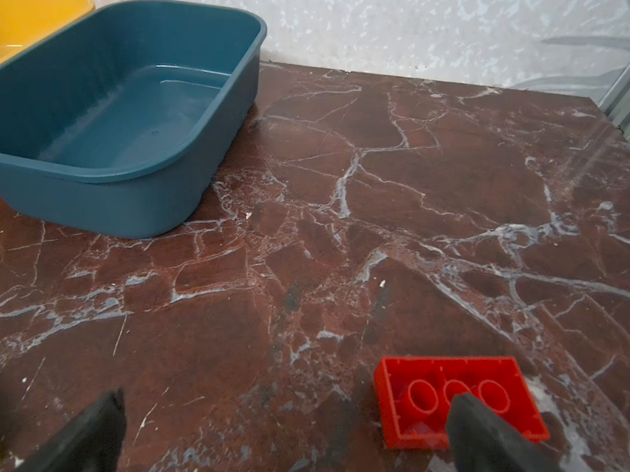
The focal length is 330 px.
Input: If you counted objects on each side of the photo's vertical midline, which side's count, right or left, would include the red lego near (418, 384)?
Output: Right.
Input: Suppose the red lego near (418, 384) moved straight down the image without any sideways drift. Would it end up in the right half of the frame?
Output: Yes.
